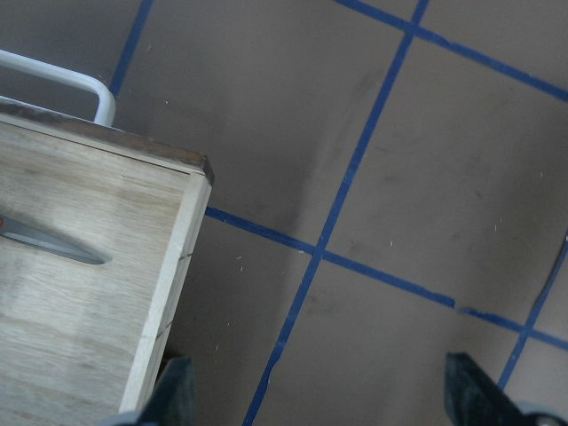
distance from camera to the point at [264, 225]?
416 millimeters
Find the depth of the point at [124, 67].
396 millimeters
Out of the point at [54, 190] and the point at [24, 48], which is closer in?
the point at [54, 190]
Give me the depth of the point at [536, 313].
435 millimeters
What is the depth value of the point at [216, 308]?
422 millimeters
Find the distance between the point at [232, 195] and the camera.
411 millimeters
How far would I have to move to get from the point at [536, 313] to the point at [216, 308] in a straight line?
337 millimeters
